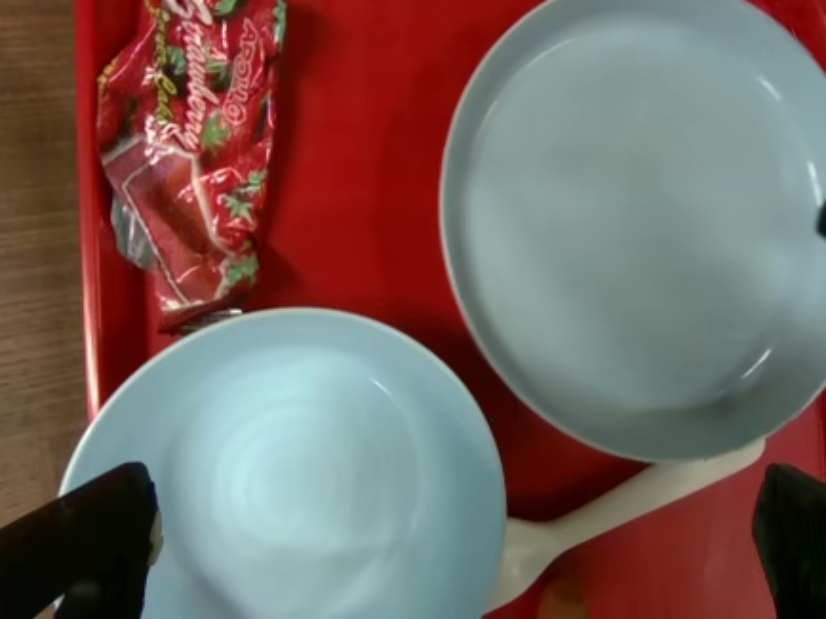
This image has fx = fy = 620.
**For a straight-on approach to the red candy wrapper, what lateral and vertical repositioning does the gripper need first?
[A] 3.4 inches right, then 1.1 inches up [B] 3.4 inches right, then 1.1 inches down [C] 3.4 inches left, then 1.1 inches up [D] 3.4 inches left, then 1.1 inches down**
C

**How far in front of the tool tip does the red candy wrapper sit along the gripper's axis, ignoring sideways offset?
[A] 5.2 inches [B] 1.9 inches [C] 3.2 inches**
A

